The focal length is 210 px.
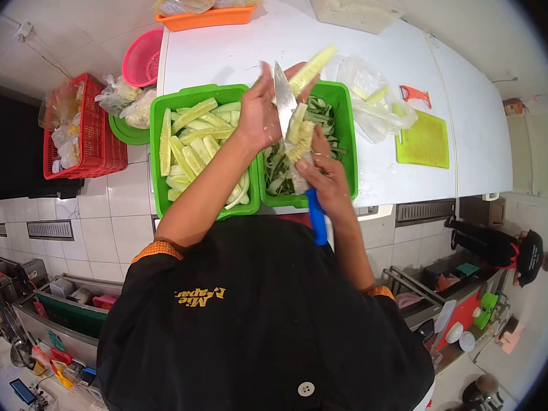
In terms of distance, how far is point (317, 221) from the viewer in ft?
1.176

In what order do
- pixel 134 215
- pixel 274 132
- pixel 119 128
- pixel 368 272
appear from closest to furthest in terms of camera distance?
pixel 274 132
pixel 368 272
pixel 119 128
pixel 134 215

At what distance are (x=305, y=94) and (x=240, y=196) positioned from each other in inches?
10.32

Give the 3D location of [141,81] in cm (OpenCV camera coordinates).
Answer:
(-59.0, -57.1, 69.5)

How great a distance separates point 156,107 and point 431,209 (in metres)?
2.401

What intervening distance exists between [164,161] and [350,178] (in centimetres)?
44.4

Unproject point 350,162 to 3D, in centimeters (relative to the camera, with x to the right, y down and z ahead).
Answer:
(18.9, -10.6, 48.8)

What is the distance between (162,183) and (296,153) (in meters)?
0.335

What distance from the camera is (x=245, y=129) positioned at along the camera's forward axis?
29.9 cm

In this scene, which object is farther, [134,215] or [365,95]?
[134,215]

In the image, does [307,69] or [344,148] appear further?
[344,148]

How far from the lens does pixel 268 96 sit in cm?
29.2

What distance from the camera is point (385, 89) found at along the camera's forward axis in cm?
56.1

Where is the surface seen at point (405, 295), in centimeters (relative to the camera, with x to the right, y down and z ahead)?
(94.2, 62.7, 118.6)

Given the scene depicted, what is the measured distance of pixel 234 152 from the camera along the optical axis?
0.313 m

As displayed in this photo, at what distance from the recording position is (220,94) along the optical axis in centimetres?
42.9

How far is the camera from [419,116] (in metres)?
0.610

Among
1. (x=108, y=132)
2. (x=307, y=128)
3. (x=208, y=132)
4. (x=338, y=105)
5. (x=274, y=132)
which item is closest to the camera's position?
(x=307, y=128)

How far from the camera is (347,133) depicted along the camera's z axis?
479 millimetres

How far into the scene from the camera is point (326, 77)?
532mm

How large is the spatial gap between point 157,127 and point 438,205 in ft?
8.288

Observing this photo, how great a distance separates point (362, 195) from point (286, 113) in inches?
16.83
